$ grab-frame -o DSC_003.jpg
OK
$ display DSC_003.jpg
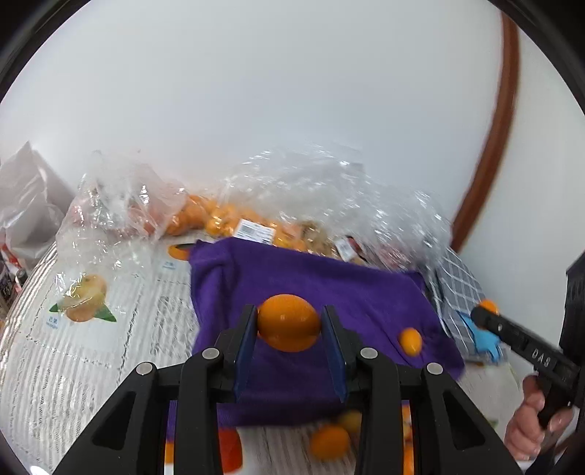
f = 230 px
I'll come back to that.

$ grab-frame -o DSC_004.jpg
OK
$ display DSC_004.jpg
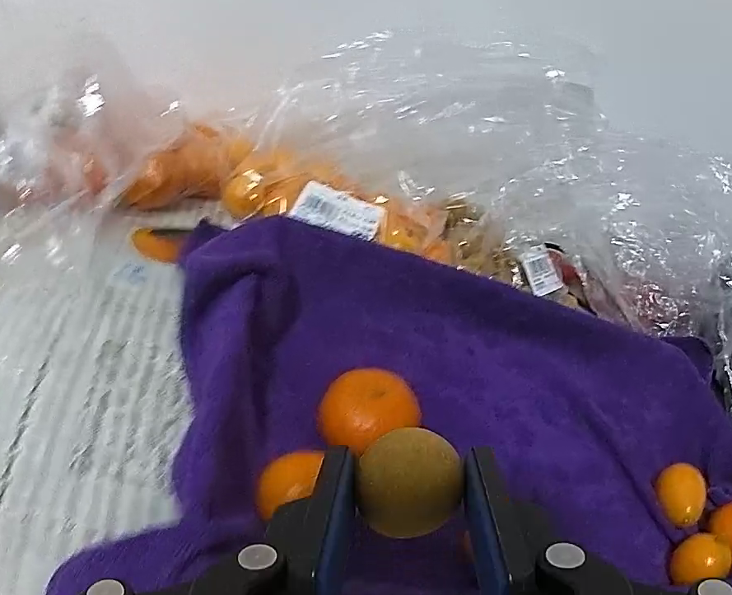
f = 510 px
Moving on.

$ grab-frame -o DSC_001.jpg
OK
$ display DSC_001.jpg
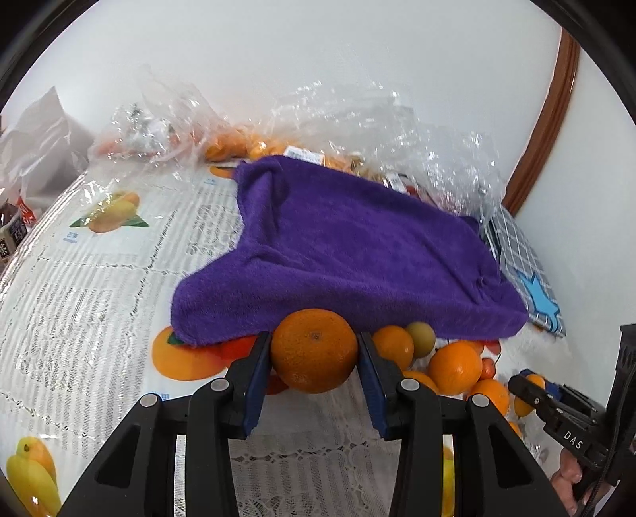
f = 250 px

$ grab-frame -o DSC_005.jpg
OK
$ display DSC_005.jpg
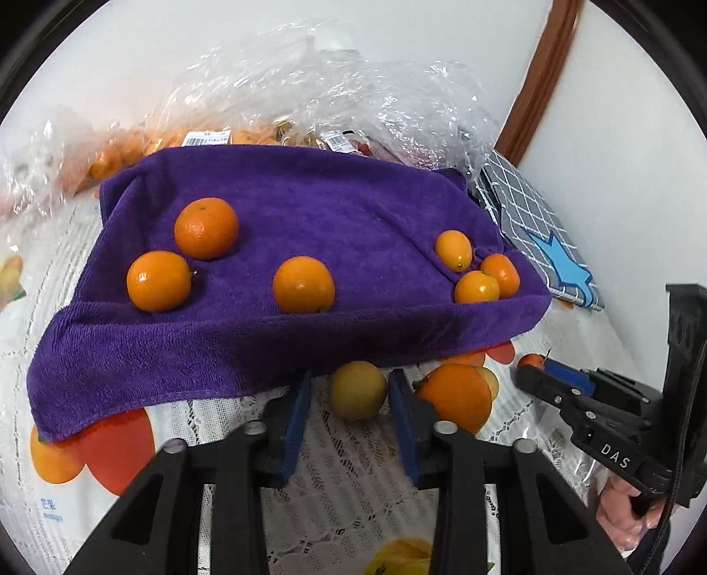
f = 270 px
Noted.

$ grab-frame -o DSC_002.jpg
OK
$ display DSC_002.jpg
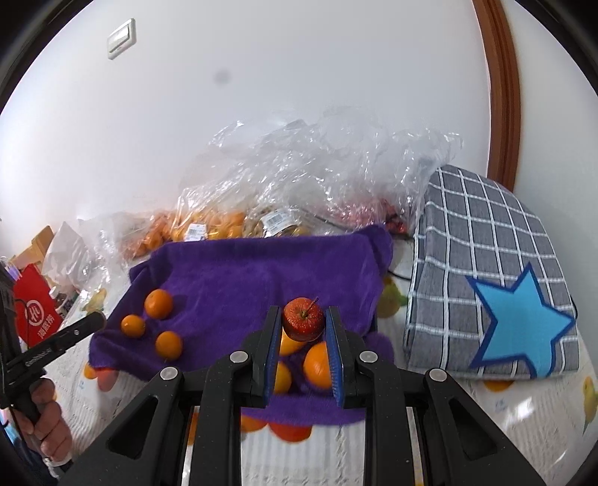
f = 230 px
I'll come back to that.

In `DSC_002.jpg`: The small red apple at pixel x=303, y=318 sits 116 millimeters from the camera.
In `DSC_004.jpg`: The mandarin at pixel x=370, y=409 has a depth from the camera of 198 millimeters.
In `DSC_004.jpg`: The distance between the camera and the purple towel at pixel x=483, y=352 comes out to 308 millimeters.
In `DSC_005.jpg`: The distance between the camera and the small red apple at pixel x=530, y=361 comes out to 164 millimeters.
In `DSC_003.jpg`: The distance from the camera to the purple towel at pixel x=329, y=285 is 331 millimeters.
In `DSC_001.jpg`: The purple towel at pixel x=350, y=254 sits 229 millimeters from the camera.
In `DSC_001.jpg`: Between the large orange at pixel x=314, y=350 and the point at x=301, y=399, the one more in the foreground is the large orange at pixel x=314, y=350.
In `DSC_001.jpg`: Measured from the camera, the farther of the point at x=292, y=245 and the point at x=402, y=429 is the point at x=292, y=245.
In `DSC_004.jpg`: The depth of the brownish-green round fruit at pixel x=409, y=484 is 105 millimeters.
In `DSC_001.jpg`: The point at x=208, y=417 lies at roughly 59 millimeters from the camera.
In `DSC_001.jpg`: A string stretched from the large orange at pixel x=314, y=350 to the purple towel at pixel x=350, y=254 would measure 141 millimeters.
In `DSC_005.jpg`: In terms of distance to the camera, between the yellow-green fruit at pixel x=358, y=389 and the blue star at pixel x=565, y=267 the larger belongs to the blue star.
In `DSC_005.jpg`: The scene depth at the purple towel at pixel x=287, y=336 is 104 millimeters.
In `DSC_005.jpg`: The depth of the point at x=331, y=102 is 283 millimeters.
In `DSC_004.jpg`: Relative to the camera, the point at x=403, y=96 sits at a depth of 365 millimeters.
